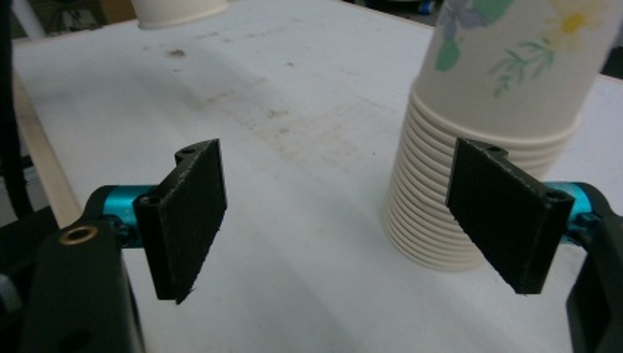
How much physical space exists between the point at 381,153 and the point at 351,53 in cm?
21.2

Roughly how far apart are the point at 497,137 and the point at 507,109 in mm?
12

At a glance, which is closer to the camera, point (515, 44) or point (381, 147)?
point (515, 44)

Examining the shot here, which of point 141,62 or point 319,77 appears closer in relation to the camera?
point 319,77

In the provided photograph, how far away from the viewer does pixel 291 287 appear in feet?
0.586

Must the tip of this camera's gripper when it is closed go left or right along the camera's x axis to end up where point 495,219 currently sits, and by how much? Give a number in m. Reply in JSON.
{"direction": "right", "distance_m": 0.040}

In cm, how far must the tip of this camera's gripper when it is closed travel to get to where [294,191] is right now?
12.2

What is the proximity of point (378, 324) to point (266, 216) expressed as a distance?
0.096 metres

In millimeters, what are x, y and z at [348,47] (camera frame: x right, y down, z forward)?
(52, -175, 436)

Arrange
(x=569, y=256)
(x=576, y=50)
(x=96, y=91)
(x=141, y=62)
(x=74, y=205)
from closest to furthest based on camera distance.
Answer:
1. (x=576, y=50)
2. (x=569, y=256)
3. (x=74, y=205)
4. (x=96, y=91)
5. (x=141, y=62)

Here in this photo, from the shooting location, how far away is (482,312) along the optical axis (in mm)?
168

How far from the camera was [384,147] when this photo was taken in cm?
27.2

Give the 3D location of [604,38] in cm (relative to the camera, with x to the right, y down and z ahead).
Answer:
(9.4, -4.4, 10.2)

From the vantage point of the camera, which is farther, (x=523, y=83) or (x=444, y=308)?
(x=444, y=308)

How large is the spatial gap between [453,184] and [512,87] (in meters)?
0.043

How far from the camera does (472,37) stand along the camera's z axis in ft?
0.373

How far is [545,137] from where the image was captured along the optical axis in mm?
126

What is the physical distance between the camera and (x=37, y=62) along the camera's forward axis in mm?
404

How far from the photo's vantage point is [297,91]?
34.5cm

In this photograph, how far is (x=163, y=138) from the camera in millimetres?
282

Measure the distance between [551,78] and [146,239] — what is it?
0.441 feet

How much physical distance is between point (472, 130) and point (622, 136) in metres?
0.265

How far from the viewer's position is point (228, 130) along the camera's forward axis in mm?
290

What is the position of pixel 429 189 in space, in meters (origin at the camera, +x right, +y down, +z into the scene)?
(0.058, 0.006, 0.156)

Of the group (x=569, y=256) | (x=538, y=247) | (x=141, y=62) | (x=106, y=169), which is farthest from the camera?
(x=141, y=62)

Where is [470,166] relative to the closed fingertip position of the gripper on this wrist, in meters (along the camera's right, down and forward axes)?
(0.039, -0.009, -0.016)

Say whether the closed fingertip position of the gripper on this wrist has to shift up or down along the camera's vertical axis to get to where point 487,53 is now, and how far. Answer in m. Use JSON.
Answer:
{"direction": "up", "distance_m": 0.050}
